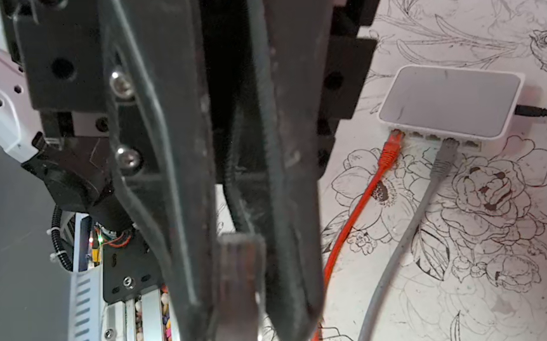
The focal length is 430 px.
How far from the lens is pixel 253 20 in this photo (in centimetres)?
10.0

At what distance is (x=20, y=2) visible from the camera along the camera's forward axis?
0.11 meters

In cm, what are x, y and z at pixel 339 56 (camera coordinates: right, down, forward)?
(1.9, -3.3, 14.3)

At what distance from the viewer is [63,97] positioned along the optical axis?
0.12 meters

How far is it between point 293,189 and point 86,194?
0.35 metres

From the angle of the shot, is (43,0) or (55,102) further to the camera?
(55,102)

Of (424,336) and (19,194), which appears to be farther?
(19,194)

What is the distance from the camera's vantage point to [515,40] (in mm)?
446

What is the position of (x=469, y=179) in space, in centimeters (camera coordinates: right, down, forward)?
(15.8, 1.0, 37.9)

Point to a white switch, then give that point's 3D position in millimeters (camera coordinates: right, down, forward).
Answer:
[452, 102], at (150, -52, 401)

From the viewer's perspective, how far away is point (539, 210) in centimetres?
34.9

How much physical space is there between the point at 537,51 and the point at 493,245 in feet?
0.62

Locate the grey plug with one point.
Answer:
(235,298)

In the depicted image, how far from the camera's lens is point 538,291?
1.040ft

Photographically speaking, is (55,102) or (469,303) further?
(469,303)

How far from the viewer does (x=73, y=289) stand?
1.441 feet

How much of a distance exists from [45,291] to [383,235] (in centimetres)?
36.8

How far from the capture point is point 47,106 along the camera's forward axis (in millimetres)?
123

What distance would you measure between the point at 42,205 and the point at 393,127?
43.7cm
